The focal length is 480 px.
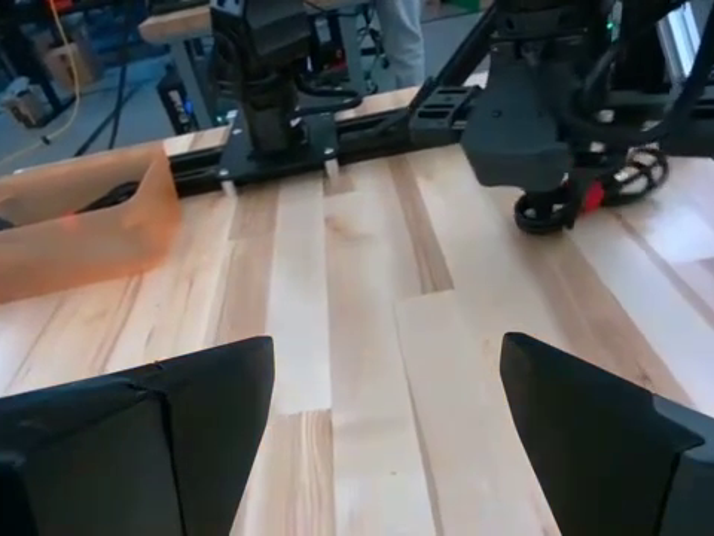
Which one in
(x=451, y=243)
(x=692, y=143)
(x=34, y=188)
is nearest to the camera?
(x=692, y=143)

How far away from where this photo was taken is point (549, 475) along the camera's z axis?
8.7 cm

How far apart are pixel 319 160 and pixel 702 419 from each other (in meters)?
0.431

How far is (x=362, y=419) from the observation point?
0.846 feet

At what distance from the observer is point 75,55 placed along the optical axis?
139.86 inches

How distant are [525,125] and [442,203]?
0.172 meters

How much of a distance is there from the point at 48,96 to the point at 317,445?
4318 mm

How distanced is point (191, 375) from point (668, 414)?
0.069 metres

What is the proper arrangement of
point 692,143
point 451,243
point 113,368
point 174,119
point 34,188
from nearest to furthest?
1. point 692,143
2. point 113,368
3. point 451,243
4. point 34,188
5. point 174,119

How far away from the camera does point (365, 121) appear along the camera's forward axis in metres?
0.525

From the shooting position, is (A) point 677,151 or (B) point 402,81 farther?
(B) point 402,81

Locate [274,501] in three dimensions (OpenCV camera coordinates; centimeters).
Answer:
(-4.0, 11.2, 22.9)

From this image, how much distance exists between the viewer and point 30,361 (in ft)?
1.114

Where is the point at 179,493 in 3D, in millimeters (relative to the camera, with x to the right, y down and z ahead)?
(-23, 29, 60)

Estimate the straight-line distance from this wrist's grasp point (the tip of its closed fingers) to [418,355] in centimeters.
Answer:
18.2

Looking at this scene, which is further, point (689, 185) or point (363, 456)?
point (689, 185)

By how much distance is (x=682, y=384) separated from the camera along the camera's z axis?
244 mm

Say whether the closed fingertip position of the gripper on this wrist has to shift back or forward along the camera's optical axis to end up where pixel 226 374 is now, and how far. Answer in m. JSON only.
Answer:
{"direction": "back", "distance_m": 0.028}

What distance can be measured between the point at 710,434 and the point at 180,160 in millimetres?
547

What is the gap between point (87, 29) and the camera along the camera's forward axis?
11.558 ft

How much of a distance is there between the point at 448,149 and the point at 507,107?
24.0cm

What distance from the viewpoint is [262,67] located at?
1.414 ft

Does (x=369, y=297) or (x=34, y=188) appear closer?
(x=369, y=297)

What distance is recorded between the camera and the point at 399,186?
17.48 inches

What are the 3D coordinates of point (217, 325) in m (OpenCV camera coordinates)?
(-0.098, 0.040, 0.337)

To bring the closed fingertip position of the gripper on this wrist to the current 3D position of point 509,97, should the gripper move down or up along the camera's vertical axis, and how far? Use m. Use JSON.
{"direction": "up", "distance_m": 0.108}

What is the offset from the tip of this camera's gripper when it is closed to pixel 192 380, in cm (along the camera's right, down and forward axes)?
(-3.1, -0.3, -3.8)
